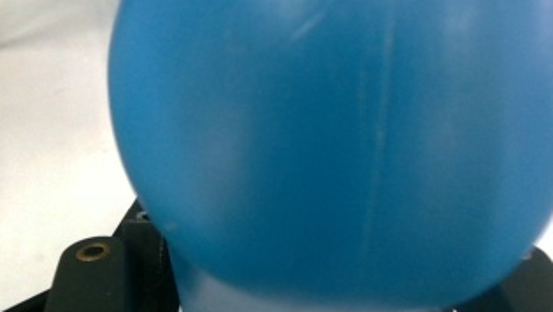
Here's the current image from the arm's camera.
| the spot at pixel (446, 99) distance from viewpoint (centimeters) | 5 |
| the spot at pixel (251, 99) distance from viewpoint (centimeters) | 4 |
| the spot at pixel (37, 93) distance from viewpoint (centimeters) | 30 |
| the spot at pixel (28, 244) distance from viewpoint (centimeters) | 22 |
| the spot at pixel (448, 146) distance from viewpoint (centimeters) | 5 |
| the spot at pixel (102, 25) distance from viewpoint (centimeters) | 35 |
